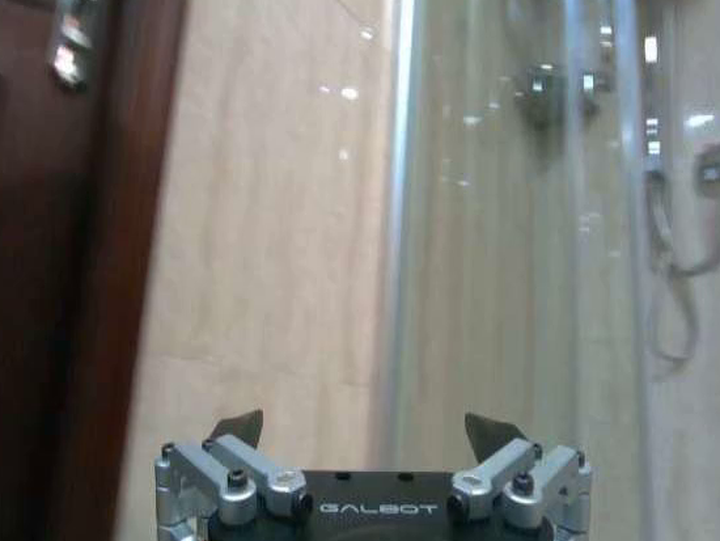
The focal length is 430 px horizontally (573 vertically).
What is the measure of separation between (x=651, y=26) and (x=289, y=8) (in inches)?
50.10

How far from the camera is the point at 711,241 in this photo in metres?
1.225

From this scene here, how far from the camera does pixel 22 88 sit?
1.920 feet

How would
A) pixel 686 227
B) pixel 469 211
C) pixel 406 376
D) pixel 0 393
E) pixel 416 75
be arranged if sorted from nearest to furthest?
pixel 0 393, pixel 469 211, pixel 406 376, pixel 416 75, pixel 686 227

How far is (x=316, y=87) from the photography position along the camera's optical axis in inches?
33.10

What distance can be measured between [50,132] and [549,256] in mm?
1411

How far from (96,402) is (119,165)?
24.1cm

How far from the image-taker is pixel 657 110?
1.379 metres

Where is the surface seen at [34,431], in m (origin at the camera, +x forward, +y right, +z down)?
(0.555, -0.439, 0.163)

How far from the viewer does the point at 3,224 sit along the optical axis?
0.557 m

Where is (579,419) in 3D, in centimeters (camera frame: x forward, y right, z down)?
(134.7, 68.6, 35.1)

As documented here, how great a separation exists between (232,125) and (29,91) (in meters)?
0.281

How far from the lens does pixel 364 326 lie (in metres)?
0.866

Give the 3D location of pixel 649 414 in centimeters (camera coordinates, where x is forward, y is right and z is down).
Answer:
(63.9, 42.8, 16.0)

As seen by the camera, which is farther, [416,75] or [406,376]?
[416,75]

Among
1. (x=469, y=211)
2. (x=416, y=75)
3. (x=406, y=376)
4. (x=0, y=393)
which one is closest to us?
(x=0, y=393)

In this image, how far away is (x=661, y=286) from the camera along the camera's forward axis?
127.9cm

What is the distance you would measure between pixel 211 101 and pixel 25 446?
452mm

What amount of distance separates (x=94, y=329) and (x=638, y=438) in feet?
2.535

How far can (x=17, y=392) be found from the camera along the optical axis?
548 millimetres

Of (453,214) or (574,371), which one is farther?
(574,371)

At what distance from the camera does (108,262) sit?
555mm

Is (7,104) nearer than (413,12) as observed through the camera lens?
Yes
